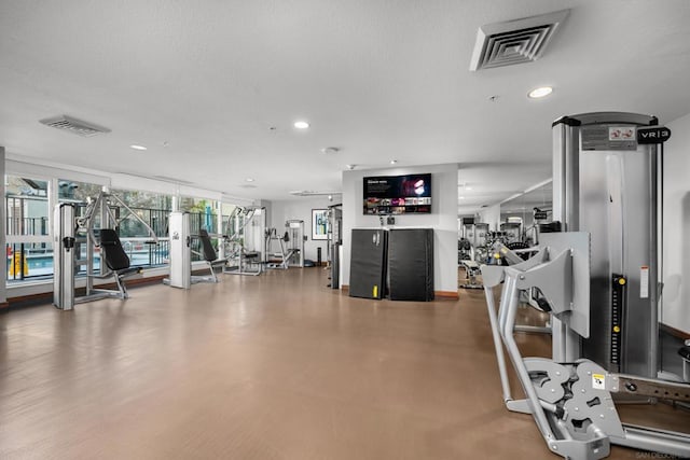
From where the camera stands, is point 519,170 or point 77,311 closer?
point 77,311

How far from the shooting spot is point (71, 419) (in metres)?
1.81

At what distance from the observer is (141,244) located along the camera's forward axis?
24.7ft

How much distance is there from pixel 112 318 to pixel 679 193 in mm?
7334

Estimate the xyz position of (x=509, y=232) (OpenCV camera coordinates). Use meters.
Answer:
(4.61, 0.06, 7.94)

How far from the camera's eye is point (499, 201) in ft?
37.4

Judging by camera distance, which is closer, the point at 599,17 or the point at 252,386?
the point at 599,17

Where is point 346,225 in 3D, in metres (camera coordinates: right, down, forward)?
(0.03, -0.09, 5.96)

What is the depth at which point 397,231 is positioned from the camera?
211 inches

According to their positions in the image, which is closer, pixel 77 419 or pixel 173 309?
pixel 77 419

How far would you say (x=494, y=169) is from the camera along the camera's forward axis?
5863mm

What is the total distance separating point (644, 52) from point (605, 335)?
6.64ft

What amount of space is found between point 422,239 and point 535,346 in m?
2.48

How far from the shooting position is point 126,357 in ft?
8.96

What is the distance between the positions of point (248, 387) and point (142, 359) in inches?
49.9

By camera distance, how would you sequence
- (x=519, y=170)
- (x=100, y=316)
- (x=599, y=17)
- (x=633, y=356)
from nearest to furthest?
(x=599, y=17), (x=633, y=356), (x=100, y=316), (x=519, y=170)

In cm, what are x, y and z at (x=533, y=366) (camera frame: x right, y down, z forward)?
(118, 86, 177)

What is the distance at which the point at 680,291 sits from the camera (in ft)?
10.5

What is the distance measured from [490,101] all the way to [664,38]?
1.15 m

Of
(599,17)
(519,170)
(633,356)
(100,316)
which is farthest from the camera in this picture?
(519,170)

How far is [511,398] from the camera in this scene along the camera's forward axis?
199cm

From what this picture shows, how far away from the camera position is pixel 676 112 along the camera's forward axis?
3.05 meters

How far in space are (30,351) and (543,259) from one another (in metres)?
4.73
